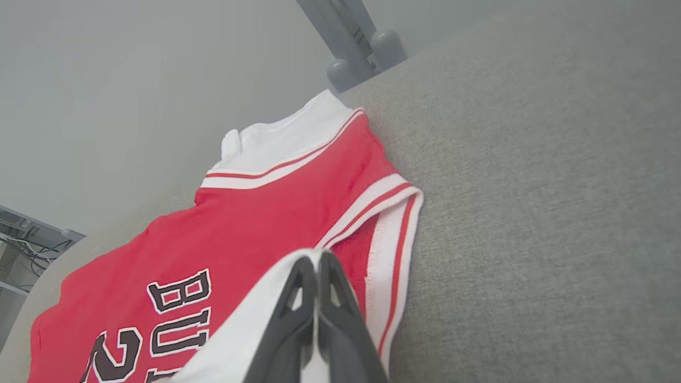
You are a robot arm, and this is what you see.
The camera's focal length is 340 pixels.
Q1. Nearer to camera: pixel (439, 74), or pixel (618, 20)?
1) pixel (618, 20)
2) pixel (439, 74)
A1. 1

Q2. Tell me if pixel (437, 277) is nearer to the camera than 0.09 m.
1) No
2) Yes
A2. 1

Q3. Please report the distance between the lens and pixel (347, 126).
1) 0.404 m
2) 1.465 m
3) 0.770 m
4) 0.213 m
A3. 4

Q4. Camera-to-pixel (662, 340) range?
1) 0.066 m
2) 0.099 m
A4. 2

